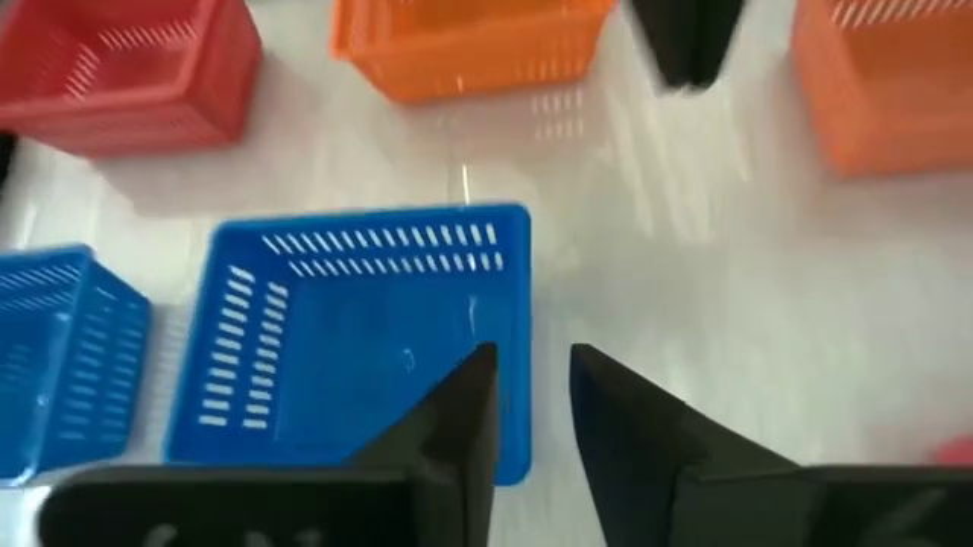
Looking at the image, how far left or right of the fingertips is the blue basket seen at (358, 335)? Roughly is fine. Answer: 8 centimetres left
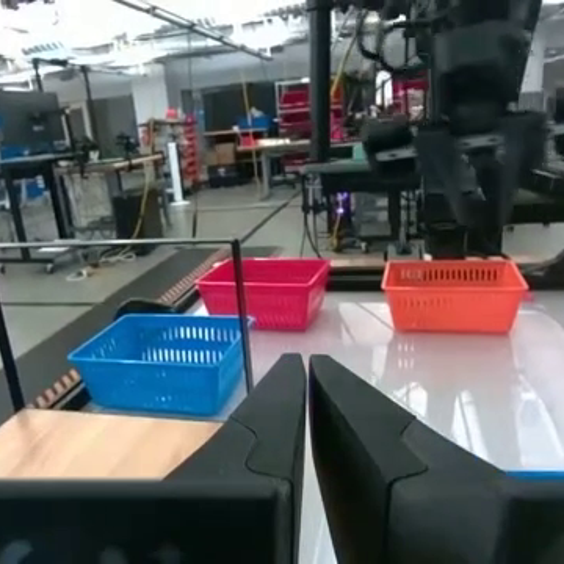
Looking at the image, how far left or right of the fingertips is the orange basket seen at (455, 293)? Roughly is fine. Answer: 18 centimetres right
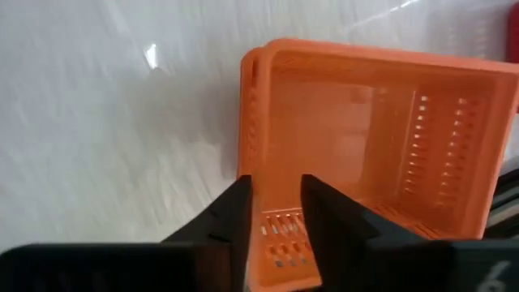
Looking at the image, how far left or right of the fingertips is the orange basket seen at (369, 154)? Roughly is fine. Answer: 8 centimetres right
